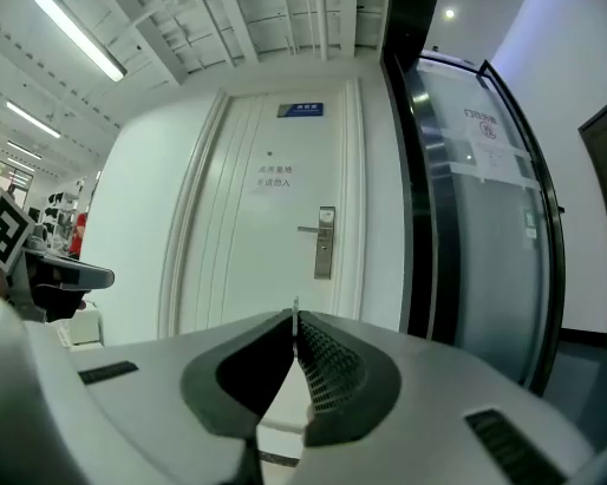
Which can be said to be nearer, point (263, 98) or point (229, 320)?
point (229, 320)

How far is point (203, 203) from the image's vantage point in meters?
0.947

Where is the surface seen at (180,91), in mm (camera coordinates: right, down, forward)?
(-1248, -1517, 1209)

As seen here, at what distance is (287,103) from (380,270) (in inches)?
47.10

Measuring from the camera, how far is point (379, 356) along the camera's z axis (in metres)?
0.062

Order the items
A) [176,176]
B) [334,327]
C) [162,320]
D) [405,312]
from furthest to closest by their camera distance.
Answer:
1. [176,176]
2. [162,320]
3. [405,312]
4. [334,327]

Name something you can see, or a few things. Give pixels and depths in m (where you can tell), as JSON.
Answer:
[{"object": "door lock", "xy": [325, 241], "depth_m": 0.819}, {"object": "paper notice", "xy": [274, 176], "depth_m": 0.920}, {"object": "glass door", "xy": [471, 274]}, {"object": "key", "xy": [295, 306]}, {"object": "sheets", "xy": [487, 125]}, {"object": "blue plate", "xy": [300, 110], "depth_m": 0.989}]

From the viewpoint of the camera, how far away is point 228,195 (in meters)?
0.936

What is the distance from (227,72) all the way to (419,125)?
1719 millimetres

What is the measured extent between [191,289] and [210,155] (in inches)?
33.45

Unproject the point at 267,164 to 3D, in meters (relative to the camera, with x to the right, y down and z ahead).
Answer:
(-0.203, -0.442, 0.942)

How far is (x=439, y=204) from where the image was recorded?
580mm

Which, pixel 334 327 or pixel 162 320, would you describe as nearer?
pixel 334 327

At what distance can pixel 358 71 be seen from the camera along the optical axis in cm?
98.5

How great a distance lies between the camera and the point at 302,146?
3.063 ft

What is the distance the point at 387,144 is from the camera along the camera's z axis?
84.0 cm

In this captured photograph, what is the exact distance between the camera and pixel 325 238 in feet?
2.694

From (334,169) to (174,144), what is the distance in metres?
1.182
